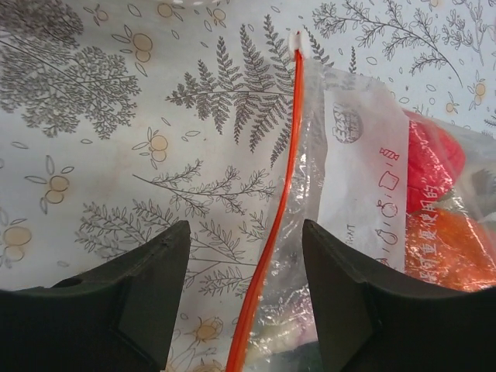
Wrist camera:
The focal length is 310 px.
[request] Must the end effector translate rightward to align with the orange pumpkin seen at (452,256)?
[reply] Yes
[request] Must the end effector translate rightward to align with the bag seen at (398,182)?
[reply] Yes
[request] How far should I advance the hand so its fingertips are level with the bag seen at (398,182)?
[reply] 37 mm
